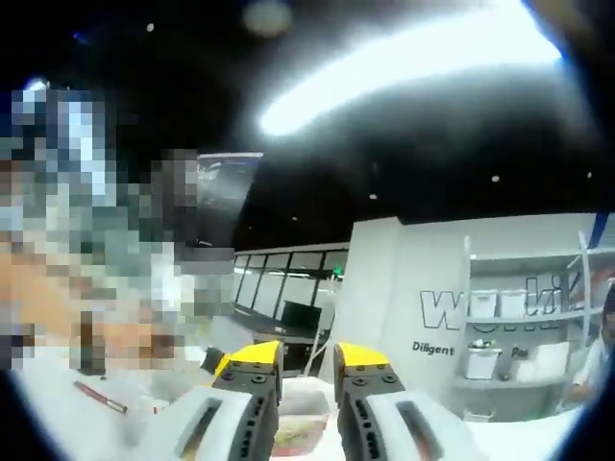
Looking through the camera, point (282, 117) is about 146.6 centimetres away.
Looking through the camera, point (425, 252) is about 233.8 centimetres away.
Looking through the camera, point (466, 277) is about 137.8 centimetres away.
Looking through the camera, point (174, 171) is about 65.9 centimetres away.
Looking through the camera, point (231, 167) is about 59.2 centimetres away.
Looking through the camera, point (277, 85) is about 137.0 centimetres away.
